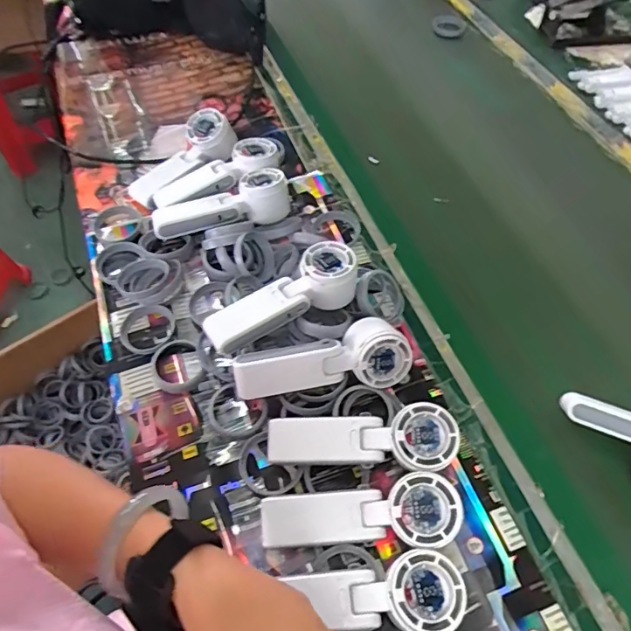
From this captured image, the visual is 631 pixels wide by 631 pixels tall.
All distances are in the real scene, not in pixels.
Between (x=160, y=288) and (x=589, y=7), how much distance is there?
2.812ft

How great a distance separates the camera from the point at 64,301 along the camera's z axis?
5.390ft

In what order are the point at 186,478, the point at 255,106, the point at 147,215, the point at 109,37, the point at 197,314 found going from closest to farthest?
1. the point at 186,478
2. the point at 197,314
3. the point at 147,215
4. the point at 255,106
5. the point at 109,37

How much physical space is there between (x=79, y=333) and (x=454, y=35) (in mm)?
1014

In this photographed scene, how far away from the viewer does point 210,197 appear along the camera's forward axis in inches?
24.38

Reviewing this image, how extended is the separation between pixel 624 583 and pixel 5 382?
4.073ft

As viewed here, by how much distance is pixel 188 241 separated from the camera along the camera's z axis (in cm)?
60.8

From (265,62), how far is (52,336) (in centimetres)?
77.4

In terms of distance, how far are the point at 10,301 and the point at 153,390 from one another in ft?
4.42

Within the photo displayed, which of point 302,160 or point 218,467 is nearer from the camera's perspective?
point 218,467

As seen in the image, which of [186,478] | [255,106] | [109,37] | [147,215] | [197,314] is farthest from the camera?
[109,37]

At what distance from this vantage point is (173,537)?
313 mm

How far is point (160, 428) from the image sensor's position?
1.589ft

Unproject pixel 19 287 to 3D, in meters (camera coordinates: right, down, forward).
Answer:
(-0.968, -0.093, 1.599)

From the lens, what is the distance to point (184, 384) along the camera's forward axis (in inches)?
19.98

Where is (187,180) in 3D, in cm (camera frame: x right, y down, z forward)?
(-16.9, -17.8, 64.3)

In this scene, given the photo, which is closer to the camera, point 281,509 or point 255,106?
point 281,509

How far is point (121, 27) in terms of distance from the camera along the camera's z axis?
100.3cm

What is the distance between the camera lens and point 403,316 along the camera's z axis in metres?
0.55

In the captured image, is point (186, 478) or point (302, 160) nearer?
point (186, 478)

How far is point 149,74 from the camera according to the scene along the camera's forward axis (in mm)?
860

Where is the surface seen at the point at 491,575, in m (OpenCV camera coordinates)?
(0.148, 0.218, 0.409)

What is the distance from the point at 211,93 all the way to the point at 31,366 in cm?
78.4
